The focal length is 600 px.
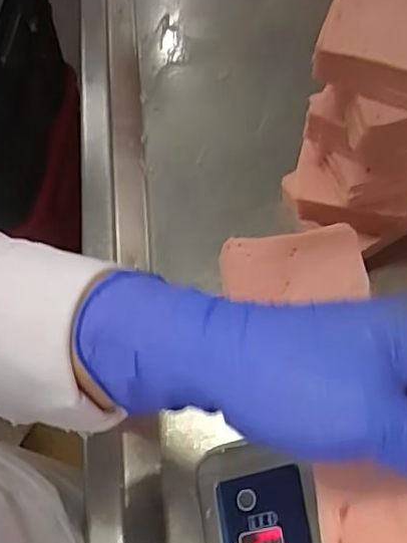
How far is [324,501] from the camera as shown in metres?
0.201

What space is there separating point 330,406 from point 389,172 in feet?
0.964

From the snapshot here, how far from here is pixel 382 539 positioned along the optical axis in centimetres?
18.9

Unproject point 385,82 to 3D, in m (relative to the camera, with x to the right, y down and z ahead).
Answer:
(0.112, -0.114, 0.379)

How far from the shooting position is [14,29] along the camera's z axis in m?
0.912

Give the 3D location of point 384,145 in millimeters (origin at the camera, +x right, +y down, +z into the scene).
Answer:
(121, -83, 410)

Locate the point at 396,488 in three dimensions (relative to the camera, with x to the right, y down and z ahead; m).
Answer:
(0.064, 0.072, 0.191)

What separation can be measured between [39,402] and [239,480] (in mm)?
152

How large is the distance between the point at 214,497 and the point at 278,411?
20.5 cm

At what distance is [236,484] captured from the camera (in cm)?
35.4

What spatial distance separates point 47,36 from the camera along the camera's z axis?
3.086 ft

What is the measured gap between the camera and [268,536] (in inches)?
13.27

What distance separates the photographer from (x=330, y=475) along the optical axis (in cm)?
20.2

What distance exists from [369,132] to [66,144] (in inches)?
31.95

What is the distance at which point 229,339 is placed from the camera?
0.652 feet

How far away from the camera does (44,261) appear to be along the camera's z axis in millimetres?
265
